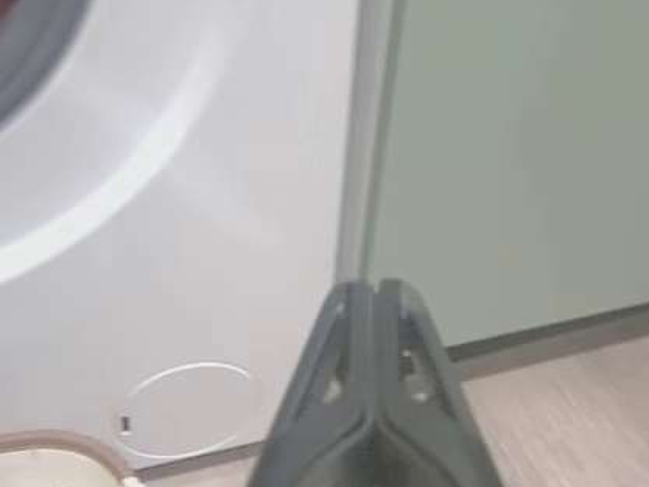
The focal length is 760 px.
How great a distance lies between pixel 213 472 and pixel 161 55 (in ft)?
1.314

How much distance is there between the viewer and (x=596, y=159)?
2.032 feet

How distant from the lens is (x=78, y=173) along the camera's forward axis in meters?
0.484

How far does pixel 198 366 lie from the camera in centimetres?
60.1

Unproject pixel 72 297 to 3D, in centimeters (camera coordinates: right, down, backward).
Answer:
(-16.5, 3.6, -52.2)

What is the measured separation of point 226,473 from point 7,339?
25.2cm

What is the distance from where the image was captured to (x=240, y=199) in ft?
1.681

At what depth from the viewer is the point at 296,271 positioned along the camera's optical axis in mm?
568

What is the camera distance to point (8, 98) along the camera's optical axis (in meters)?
0.448

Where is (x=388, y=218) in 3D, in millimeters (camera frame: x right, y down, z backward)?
(49, -19, -583)

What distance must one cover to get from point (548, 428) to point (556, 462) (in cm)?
4.1

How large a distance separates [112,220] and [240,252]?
0.091 meters

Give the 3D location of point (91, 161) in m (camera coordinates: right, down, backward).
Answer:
(-0.140, -0.050, -0.481)

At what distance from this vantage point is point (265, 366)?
24.59 inches

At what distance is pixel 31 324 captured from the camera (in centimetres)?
52.5

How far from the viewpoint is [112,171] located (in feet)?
1.598

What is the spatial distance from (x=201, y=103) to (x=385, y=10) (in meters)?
0.128

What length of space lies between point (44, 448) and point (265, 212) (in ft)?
0.710
